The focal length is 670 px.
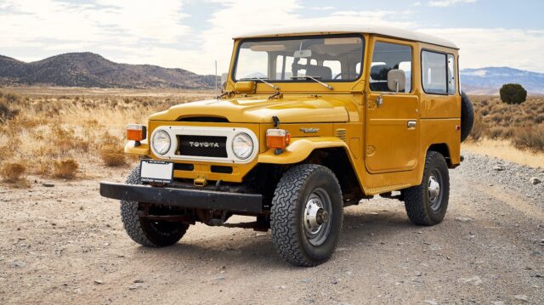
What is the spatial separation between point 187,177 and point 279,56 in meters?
2.02

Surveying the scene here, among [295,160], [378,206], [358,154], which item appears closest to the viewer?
[295,160]

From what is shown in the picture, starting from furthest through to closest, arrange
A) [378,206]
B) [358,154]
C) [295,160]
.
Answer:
[378,206] > [358,154] > [295,160]

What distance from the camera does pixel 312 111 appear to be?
650 cm

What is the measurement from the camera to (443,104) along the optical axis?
889cm

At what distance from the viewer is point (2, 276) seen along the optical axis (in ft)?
19.9

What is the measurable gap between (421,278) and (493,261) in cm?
112

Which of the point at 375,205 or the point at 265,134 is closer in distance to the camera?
the point at 265,134

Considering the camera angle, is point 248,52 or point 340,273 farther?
point 248,52

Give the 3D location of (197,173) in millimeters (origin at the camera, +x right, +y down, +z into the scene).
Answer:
(-719, 205, 6449)

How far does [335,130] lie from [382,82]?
1.17 m

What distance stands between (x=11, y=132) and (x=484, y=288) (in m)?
14.8

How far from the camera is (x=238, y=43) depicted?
8094 millimetres

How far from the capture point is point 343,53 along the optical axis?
24.2ft

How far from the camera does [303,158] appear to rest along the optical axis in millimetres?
5922

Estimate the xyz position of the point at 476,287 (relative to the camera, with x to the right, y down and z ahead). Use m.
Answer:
(1.76, 1.16, 5.74)

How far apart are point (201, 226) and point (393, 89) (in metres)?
3.08

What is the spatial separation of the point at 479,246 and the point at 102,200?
5860 millimetres

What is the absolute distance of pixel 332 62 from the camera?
7.37 m

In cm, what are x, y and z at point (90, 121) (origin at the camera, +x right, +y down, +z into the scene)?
(-592, -100, 2175)

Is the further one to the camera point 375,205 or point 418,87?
point 375,205

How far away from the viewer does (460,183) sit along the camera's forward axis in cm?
1304

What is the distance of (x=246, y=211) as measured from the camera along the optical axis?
634cm
